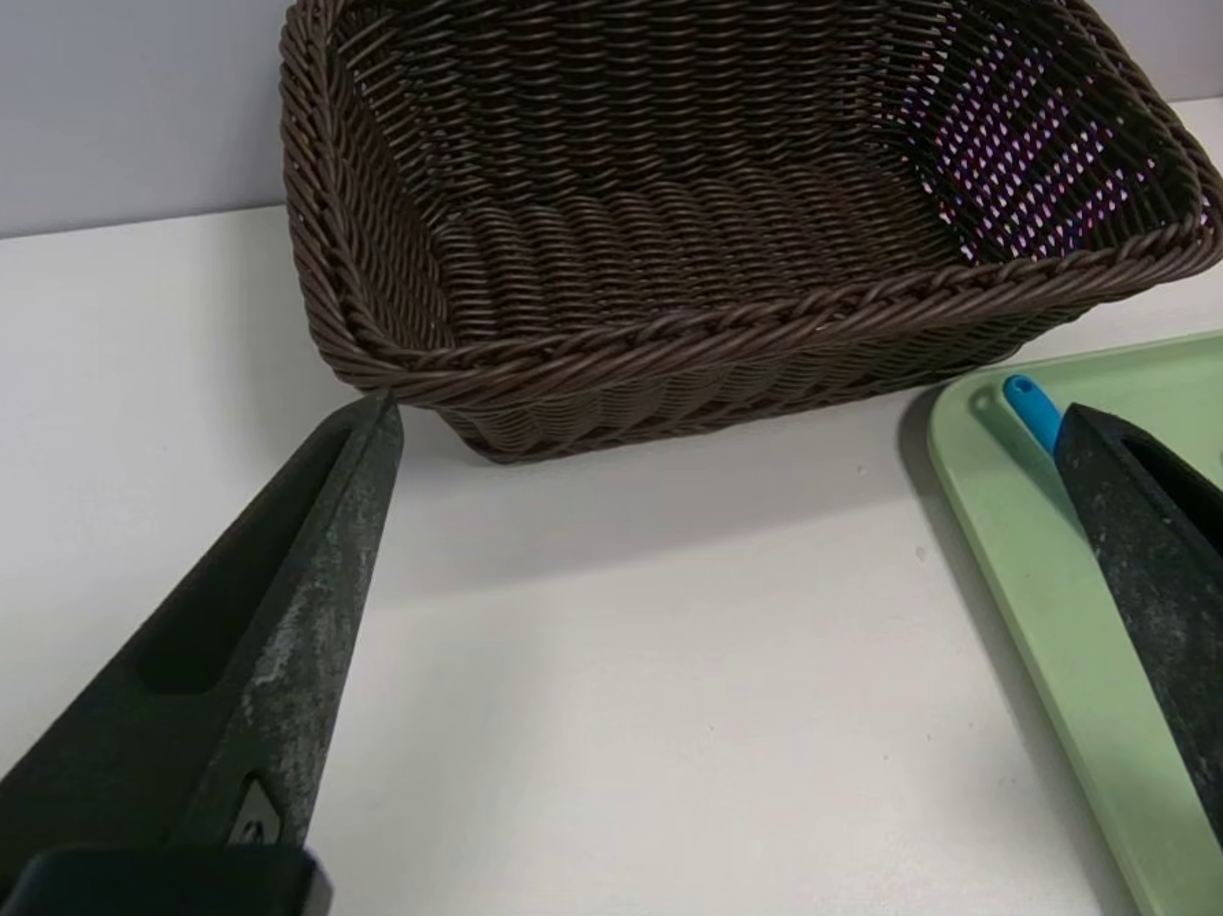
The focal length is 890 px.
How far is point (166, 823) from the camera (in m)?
0.062
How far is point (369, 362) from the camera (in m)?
0.240
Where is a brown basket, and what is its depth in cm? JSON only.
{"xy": [744, 325], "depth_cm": 25.1}
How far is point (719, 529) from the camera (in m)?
0.327
